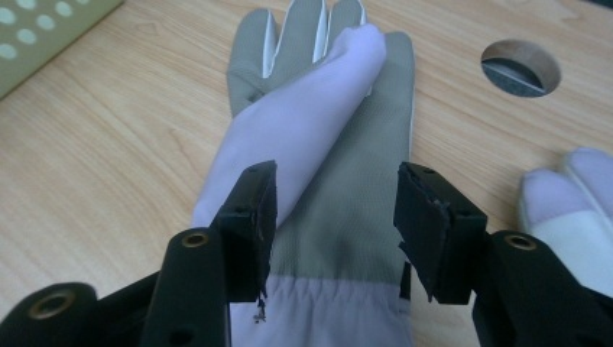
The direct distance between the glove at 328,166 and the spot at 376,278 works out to 0.056 metres.
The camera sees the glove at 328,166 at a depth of 0.155 metres.
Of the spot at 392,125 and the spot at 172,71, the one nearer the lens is the spot at 392,125.
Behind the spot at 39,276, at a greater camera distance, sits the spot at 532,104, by 0.034 metres.
